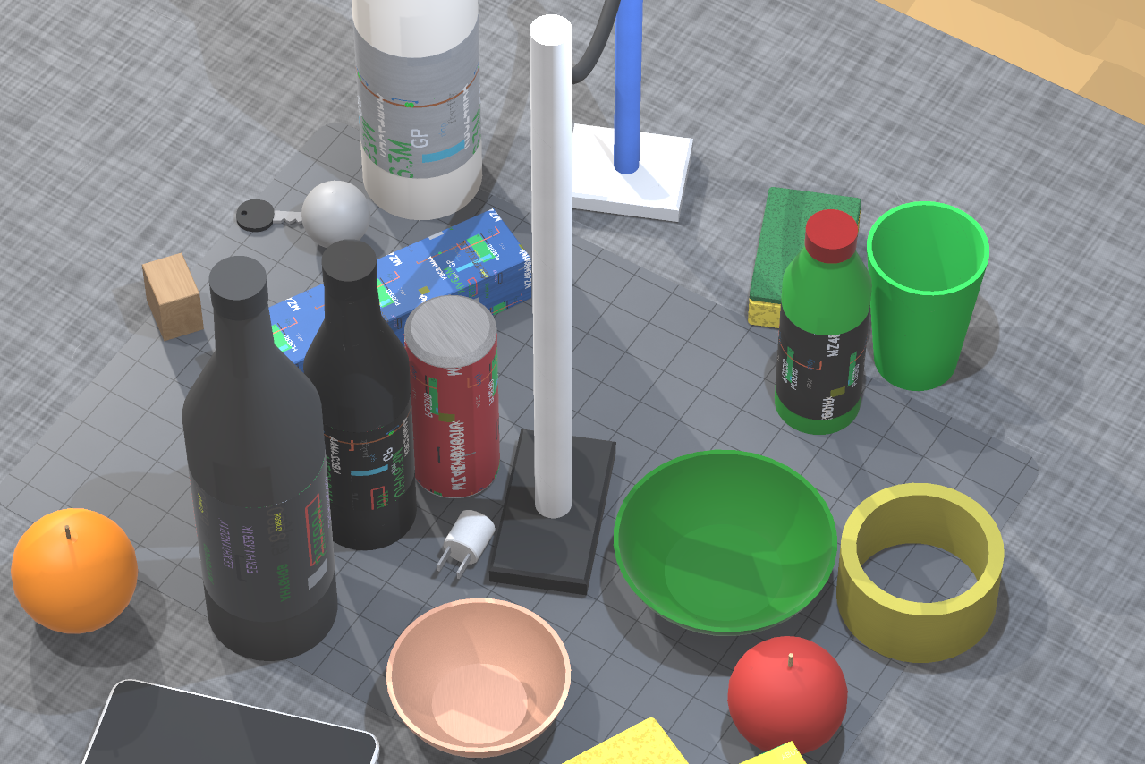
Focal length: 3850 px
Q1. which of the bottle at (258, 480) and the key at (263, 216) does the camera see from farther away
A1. The key.

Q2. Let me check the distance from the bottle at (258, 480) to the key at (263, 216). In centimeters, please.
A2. 37 centimeters.

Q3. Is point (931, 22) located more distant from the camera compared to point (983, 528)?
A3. Yes.

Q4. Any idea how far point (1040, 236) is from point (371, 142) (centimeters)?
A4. 42 centimeters.

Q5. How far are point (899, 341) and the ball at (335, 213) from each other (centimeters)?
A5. 36 centimeters.

